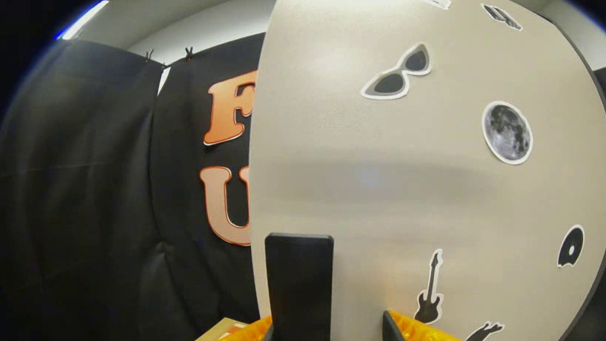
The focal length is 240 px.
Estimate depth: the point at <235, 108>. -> Approximately 0.840 metres
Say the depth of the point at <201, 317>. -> Approximately 0.758 metres
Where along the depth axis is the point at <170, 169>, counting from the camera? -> Approximately 0.873 metres
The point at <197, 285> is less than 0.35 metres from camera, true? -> No
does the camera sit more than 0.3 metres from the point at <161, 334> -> Yes
